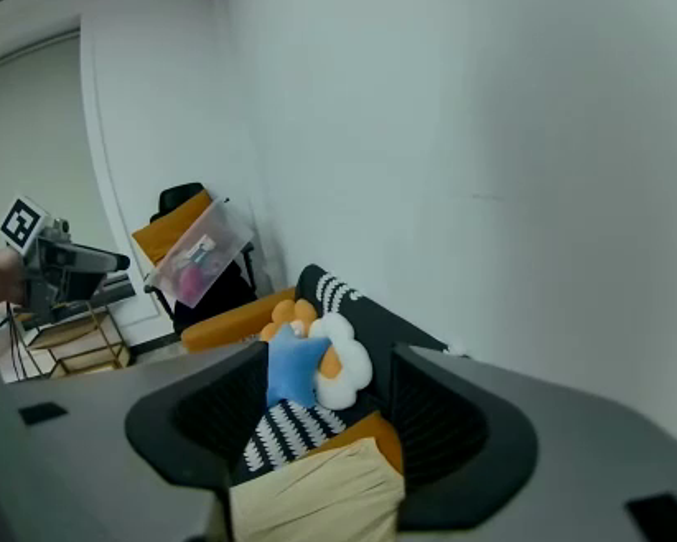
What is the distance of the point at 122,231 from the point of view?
1.390m

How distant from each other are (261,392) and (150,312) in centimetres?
211.4

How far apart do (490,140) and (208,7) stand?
2.290m

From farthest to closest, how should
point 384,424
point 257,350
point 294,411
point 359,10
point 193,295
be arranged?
1. point 193,295
2. point 294,411
3. point 384,424
4. point 359,10
5. point 257,350

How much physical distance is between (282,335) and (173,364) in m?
0.926

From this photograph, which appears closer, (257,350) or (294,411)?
(257,350)

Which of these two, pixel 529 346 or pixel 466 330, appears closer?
pixel 529 346

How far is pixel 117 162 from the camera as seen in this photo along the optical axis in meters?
1.233

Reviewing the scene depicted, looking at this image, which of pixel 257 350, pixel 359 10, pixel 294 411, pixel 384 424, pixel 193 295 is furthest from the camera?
pixel 193 295

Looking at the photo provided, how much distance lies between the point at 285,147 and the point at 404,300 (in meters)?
0.845

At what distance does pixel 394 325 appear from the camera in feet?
2.402

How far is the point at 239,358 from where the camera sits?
0.086m

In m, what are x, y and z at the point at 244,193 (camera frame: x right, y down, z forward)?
(-0.696, -0.556, 1.689)

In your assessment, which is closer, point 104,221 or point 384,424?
point 384,424

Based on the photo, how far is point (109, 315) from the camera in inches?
57.42

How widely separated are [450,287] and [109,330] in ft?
7.357

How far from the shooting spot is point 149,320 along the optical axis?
1666mm

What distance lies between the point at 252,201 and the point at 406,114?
1.505 metres

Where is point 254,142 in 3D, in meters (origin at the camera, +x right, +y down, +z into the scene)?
(-0.553, -0.824, 1.419)

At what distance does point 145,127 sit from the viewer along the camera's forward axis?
1244 millimetres

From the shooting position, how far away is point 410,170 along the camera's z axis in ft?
1.654

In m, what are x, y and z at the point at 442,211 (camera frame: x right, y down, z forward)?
(0.215, -0.117, 0.478)

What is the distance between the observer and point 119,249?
141.2 centimetres
